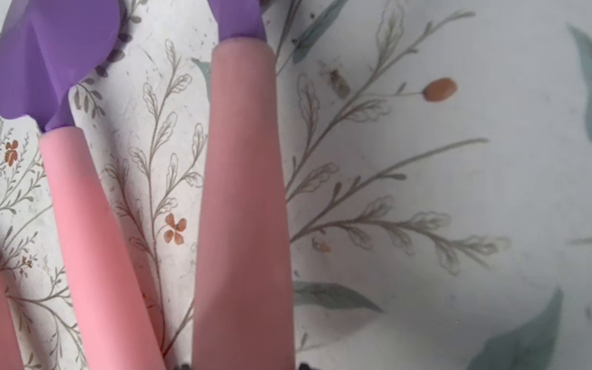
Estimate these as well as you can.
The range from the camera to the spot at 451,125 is 4 inches.
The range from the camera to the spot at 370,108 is 5 inches.
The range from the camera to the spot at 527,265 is 4 inches.
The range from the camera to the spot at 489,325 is 4 inches.
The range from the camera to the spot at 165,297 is 6 inches.
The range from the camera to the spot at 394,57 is 5 inches.
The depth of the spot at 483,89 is 4 inches.
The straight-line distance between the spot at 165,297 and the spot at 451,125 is 5 inches.
